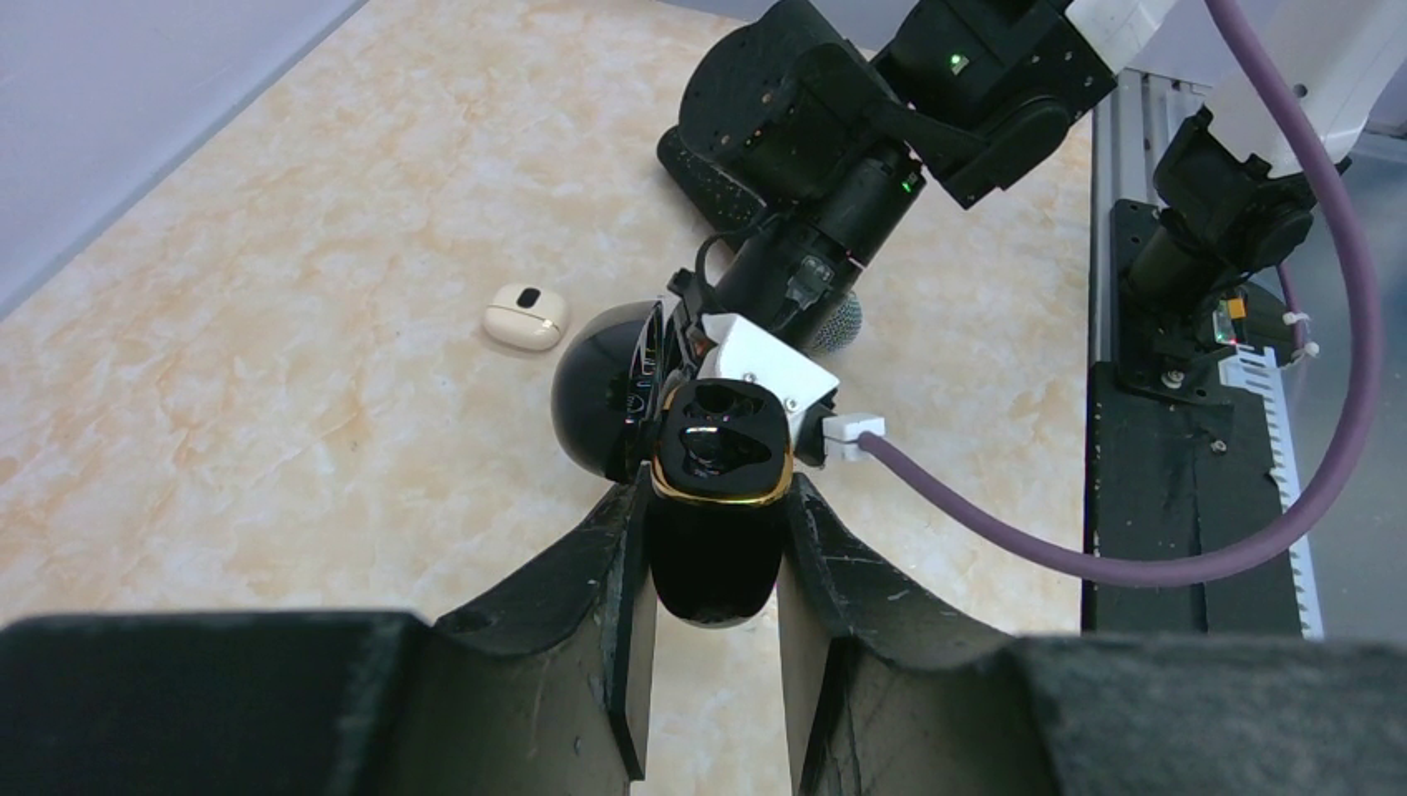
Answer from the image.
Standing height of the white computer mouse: 2.4 cm
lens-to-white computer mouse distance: 46.8 cm
